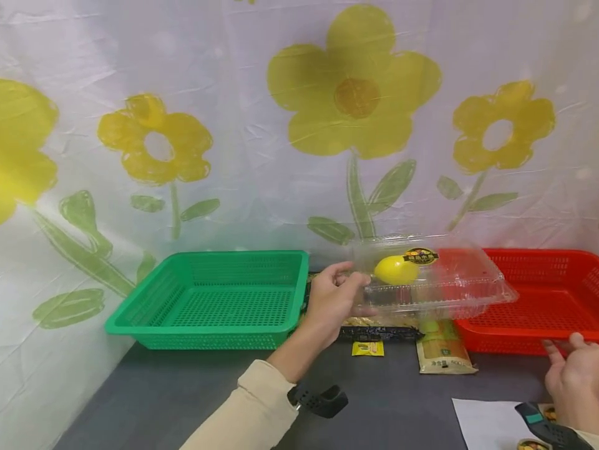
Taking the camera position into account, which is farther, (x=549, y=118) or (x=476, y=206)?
(x=476, y=206)

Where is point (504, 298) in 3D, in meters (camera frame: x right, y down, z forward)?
(0.287, 0.114, 0.399)

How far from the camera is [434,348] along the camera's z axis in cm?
53.9

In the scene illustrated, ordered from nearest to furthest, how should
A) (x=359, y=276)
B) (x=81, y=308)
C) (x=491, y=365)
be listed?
(x=359, y=276), (x=491, y=365), (x=81, y=308)

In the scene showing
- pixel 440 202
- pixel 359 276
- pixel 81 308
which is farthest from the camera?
pixel 440 202

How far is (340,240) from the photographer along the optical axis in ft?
2.322

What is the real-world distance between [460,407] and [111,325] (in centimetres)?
61.7

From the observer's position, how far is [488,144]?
21.27 inches

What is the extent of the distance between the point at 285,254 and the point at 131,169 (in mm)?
367

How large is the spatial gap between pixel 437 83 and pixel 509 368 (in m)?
0.551

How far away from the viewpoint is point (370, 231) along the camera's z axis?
0.680m

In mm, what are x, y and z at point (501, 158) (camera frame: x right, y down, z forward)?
(395, -143, 558)

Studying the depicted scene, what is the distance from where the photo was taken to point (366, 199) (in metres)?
0.620

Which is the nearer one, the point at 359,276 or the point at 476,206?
the point at 359,276

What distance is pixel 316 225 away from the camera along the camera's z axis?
2.234ft

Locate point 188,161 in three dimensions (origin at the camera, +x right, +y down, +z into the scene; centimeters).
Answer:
(-20.8, -13.4, 59.6)

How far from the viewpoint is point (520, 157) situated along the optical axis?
0.550 m

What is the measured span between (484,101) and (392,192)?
238mm

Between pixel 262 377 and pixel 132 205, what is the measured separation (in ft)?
1.507

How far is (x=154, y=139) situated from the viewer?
22.45 inches

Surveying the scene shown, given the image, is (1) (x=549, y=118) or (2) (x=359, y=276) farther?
(1) (x=549, y=118)

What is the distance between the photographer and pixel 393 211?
642 mm

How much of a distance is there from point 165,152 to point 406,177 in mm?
459
